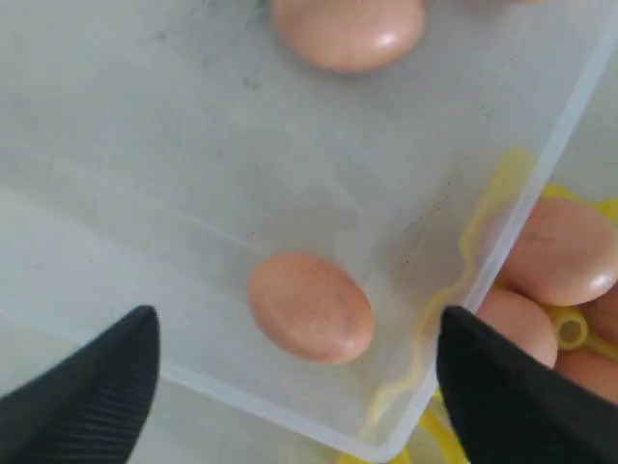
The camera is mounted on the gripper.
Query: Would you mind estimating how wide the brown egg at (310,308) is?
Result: approximately 0.040 meters
